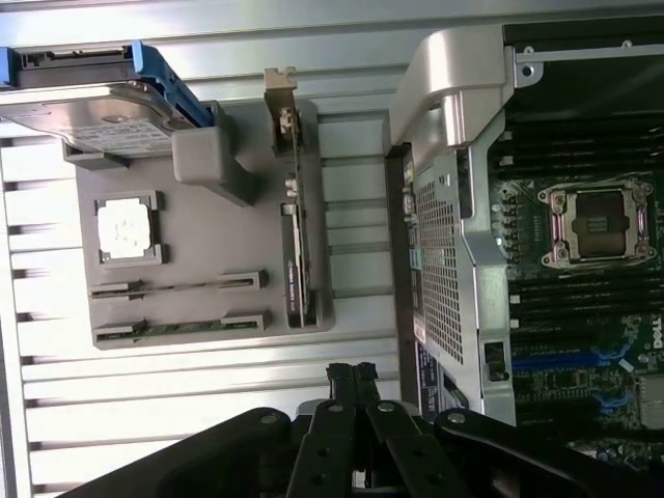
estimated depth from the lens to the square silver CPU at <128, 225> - 0.346 meters
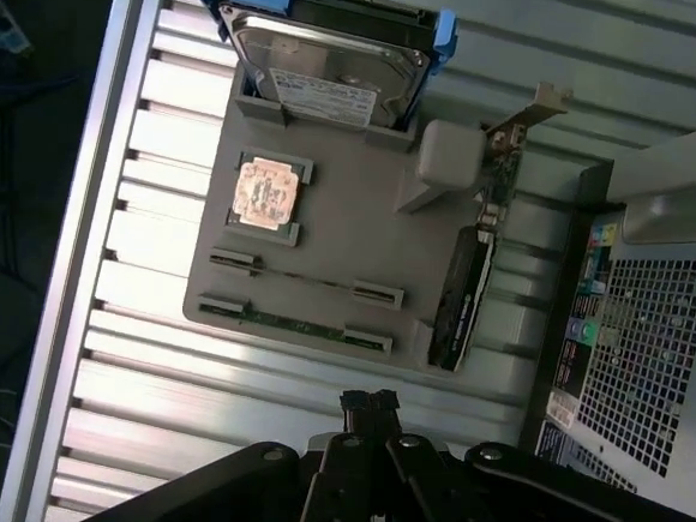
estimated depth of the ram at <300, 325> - 0.347 meters
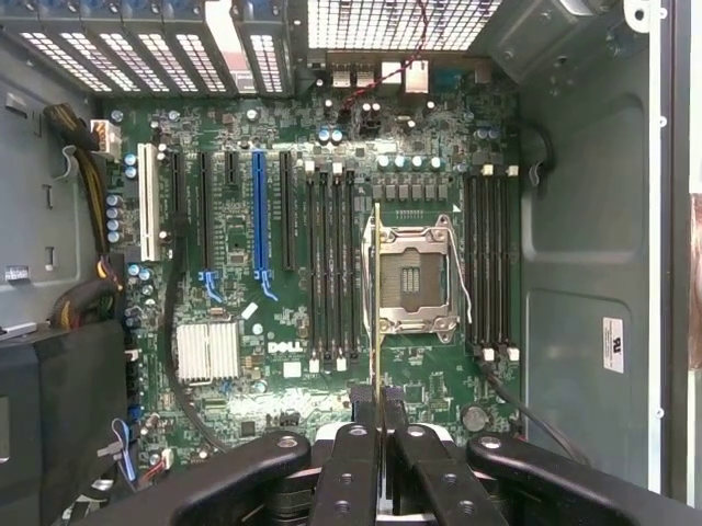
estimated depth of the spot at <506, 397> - 0.308 meters
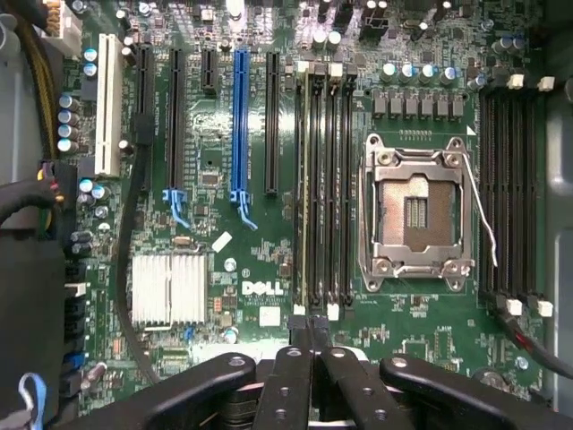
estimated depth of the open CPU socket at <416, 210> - 0.231 meters
